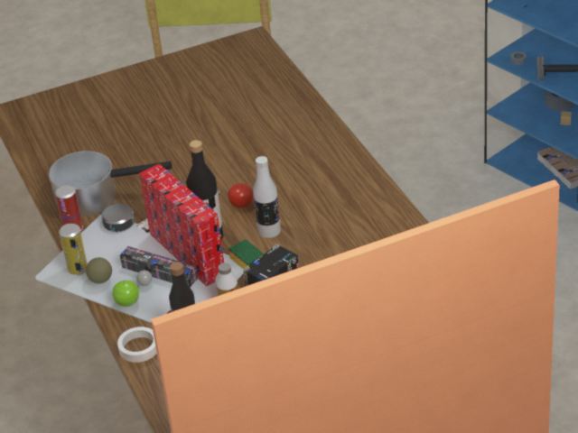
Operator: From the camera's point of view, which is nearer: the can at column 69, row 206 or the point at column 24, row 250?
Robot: the can at column 69, row 206
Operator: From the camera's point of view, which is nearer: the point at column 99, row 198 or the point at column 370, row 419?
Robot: the point at column 370, row 419
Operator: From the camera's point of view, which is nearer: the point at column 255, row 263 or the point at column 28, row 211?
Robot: the point at column 255, row 263
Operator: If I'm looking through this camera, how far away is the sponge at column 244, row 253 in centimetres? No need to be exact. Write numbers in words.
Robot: three hundred ninety centimetres
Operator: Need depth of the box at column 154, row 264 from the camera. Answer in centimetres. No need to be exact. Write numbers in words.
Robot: three hundred eighty-seven centimetres
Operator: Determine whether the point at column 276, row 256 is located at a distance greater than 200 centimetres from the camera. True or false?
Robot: true
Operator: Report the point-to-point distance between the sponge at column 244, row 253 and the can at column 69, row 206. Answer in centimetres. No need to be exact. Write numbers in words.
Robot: forty-eight centimetres
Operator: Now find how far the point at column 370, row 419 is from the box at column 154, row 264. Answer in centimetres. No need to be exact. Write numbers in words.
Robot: seventy-six centimetres
